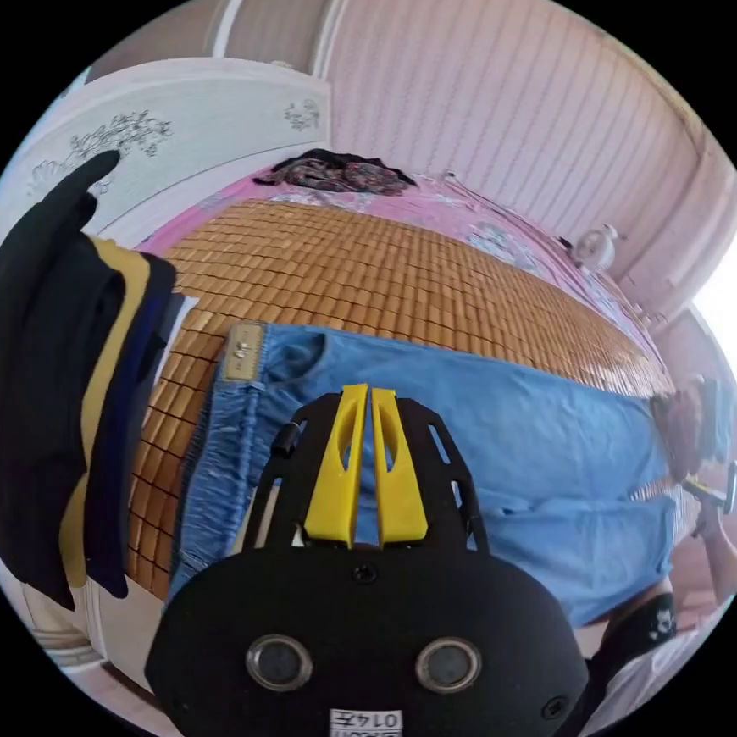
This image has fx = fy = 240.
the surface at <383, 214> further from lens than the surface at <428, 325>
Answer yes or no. yes
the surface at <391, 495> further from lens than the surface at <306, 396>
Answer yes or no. no
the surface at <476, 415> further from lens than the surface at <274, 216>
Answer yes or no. no
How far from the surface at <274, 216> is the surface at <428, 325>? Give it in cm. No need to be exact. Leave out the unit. 53
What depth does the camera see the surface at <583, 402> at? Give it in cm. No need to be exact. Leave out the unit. 36
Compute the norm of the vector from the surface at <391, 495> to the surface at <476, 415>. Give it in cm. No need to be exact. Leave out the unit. 27
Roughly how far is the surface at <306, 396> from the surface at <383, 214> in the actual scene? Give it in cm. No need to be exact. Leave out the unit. 67
